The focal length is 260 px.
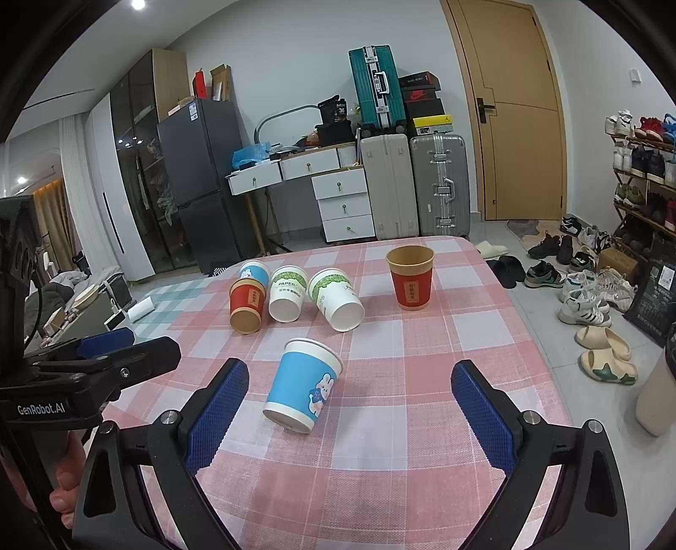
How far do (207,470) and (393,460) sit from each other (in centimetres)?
20.1

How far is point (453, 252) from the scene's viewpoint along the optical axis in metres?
0.543

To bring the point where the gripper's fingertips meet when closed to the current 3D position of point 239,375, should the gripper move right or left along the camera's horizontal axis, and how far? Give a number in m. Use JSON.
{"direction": "left", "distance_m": 0.048}

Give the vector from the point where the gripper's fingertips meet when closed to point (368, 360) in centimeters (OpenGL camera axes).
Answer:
(2.4, -5.1, -19.3)

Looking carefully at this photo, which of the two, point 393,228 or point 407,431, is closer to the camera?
point 407,431

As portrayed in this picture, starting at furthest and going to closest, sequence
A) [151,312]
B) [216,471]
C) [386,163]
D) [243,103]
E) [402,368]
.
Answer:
1. [243,103]
2. [386,163]
3. [151,312]
4. [402,368]
5. [216,471]

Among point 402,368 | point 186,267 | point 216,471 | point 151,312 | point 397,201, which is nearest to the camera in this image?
point 216,471

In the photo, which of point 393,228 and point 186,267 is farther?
point 186,267

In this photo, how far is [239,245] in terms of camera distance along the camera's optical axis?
2076 millimetres

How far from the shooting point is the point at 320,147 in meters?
1.660

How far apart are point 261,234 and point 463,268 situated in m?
2.129

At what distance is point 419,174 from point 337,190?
56.9 centimetres

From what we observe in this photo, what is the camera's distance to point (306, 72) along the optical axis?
1.676 m

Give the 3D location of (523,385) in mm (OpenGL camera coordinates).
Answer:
(195, -104, -227)

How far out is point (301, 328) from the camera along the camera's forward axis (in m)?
0.407

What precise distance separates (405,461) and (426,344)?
0.529 feet

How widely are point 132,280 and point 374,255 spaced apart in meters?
3.884

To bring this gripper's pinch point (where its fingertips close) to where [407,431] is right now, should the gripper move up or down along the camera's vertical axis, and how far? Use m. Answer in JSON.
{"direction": "down", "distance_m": 0.100}

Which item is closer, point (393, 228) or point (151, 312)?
point (151, 312)

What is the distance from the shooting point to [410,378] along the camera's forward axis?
0.282 meters

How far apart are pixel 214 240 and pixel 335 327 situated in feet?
6.921

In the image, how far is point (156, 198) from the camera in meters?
2.102

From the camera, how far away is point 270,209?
2.310m

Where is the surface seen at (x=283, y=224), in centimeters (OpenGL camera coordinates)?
(-63.0, 64.9, -242.5)

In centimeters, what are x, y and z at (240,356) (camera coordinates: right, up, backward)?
(-16.8, -10.1, -37.2)

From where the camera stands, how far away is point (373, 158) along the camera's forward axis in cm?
154.4

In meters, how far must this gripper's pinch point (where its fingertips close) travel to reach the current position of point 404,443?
0.146
